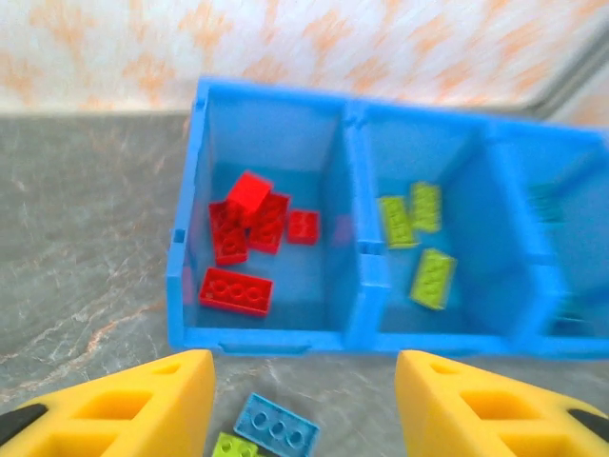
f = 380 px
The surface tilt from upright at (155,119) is 90°.
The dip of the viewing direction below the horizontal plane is 59°.
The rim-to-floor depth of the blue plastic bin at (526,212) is 10.9 cm.
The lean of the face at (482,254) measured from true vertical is 1°.
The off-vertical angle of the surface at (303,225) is 85°.
